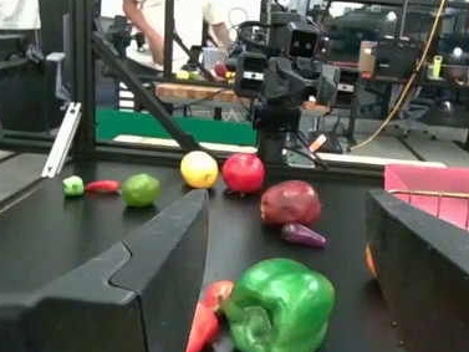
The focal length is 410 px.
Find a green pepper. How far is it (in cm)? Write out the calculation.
Pixel: (281, 300)
Endpoints: (234, 286), (323, 339)
Size in pixels = sqrt((323 - 234)^2 + (339 - 286)^2) = 104 px
Actual size ≈ 7.9 cm
Distance from the camera = focal length * actual size / size in pixels = 410 * 7.9 / 104 = 31.1 cm
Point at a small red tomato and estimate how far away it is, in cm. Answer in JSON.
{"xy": [218, 292], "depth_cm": 36.0}
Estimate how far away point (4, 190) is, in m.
2.574
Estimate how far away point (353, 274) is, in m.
0.456
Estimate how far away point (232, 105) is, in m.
1.802
